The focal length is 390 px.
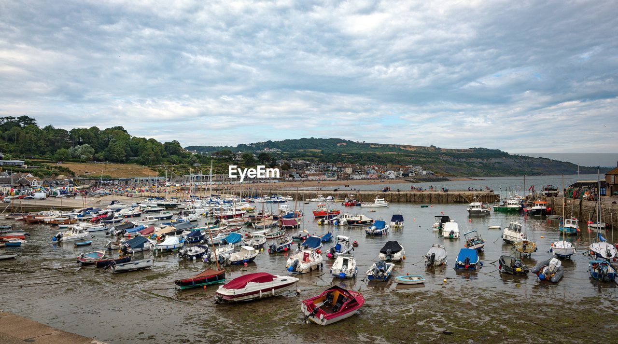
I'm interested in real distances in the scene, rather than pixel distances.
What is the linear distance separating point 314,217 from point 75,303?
4163 cm

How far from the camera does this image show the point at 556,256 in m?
28.0

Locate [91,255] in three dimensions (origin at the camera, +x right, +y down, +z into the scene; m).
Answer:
(-16.15, 6.24, 28.70)

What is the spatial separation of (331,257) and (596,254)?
61.2 feet

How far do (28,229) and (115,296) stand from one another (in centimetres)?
3249

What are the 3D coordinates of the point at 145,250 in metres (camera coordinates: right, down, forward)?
(-14.31, 6.83, 33.75)

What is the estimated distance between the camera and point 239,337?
50.9 feet

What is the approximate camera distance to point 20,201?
6047cm

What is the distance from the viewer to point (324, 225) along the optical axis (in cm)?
4959

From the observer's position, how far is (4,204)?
61875 mm

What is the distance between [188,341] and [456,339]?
10364 mm

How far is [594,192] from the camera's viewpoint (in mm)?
54469

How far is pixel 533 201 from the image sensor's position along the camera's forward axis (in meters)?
61.6

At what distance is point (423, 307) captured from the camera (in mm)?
18641

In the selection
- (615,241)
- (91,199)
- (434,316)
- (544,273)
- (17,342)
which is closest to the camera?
(17,342)

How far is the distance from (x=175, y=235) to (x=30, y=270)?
1322 centimetres

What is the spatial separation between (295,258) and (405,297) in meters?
8.83

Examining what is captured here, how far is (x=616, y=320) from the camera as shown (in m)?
16.5

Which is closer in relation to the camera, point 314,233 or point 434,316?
point 434,316

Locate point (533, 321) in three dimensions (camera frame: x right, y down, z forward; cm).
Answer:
(967, 643, 1667)

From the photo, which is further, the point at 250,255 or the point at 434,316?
the point at 250,255

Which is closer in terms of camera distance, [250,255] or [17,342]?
[17,342]

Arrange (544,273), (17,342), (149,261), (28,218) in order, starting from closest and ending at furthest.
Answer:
(17,342) → (544,273) → (149,261) → (28,218)
